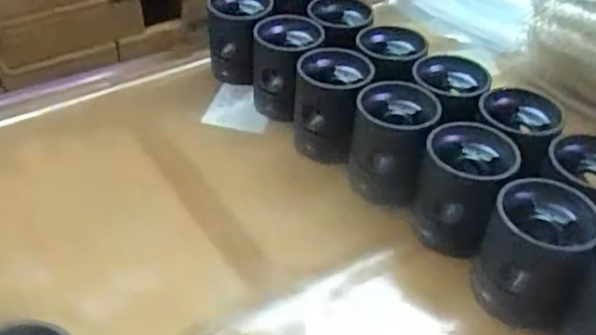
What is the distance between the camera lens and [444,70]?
0.770 meters

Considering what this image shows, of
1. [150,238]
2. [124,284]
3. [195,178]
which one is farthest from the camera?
[195,178]

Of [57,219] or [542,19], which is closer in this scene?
[57,219]

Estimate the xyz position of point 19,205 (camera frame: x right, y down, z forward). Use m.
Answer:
(-0.332, 0.045, 0.721)

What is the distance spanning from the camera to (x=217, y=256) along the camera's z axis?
0.667 meters

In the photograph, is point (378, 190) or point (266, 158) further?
point (266, 158)

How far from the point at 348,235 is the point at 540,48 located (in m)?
0.423

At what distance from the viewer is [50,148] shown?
0.777 meters

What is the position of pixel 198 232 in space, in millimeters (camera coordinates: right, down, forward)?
(-115, 75, 706)

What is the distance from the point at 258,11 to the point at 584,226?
526mm

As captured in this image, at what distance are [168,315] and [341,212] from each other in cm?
23.0

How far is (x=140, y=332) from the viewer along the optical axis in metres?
0.569

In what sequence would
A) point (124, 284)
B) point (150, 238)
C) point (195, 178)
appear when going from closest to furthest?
point (124, 284) → point (150, 238) → point (195, 178)

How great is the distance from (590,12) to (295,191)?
451 mm

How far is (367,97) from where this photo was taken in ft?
2.355

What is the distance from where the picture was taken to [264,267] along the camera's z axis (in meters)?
0.651

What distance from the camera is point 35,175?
75.0 cm

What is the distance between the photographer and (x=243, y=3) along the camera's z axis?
35.00 inches

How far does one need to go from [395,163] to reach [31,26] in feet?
5.448

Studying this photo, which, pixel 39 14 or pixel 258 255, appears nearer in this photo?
pixel 258 255

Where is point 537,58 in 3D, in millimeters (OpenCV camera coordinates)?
(343, -156, 884)

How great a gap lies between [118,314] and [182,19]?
1.693 m

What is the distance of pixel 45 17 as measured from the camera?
1939mm
